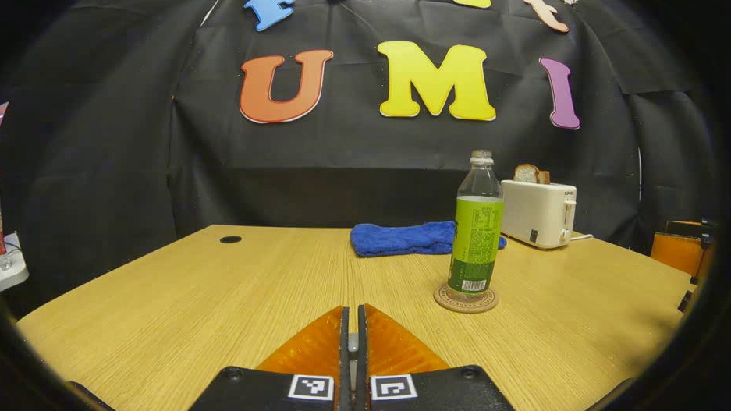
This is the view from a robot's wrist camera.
d(the round coaster near (x=468, y=304), the wooden table near (x=204, y=296)) (mm): 343
the surface at (x=197, y=122) z-depth (mm): 673
the white toaster near (x=539, y=212) observed depth (mm): 452
the wooden table near (x=204, y=296) observed depth (mm): 256
sensor-to-round coaster near (x=468, y=304) distance (mm): 268
the folded blue cloth near (x=410, y=238) camera distance (mm): 509
the surface at (x=306, y=260) z distance from camera (mm): 437
